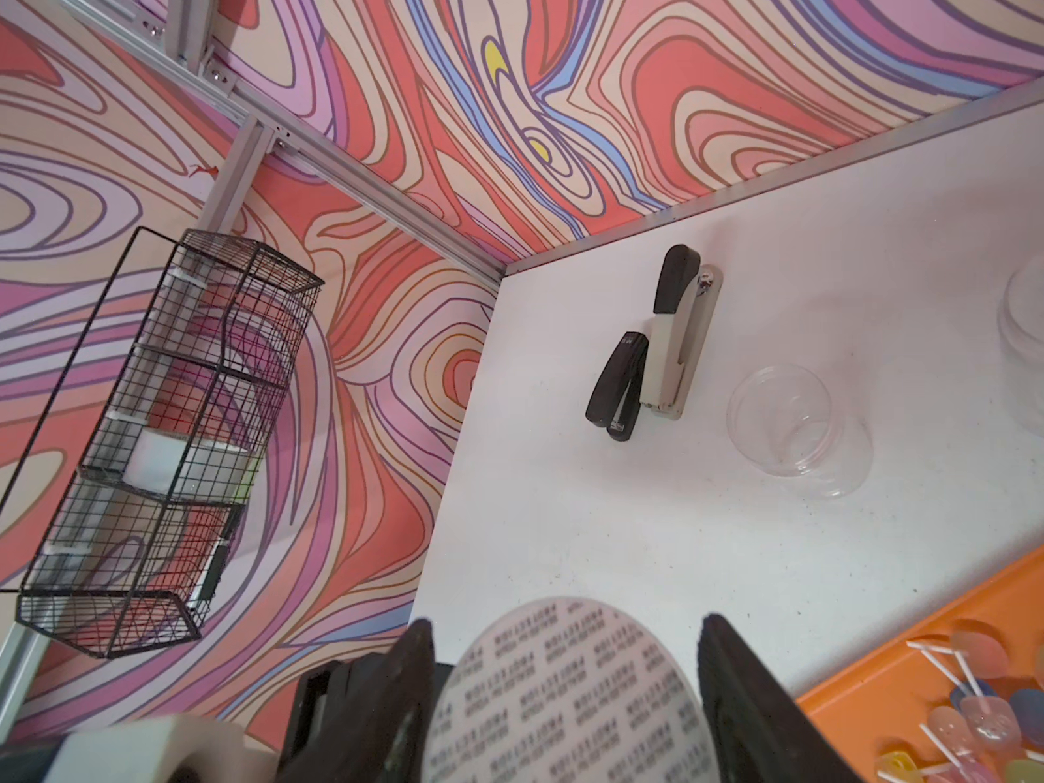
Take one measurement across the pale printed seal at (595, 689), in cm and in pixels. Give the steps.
Actual size ≈ 4.5 cm
Opposite edges: (443, 689), (691, 689)
Size in the image = 691 - 443 = 248 px
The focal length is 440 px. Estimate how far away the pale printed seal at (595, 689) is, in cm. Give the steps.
Distance from the camera = focal length * actual size / size in the image = 440 * 4.5 / 248 = 8.0 cm
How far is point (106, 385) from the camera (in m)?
0.470
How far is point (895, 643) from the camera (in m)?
0.262
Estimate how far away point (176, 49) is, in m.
0.478
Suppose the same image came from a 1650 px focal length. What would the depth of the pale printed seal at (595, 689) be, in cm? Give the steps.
Distance from the camera = focal length * actual size / size in the image = 1650 * 4.5 / 248 = 29.9 cm
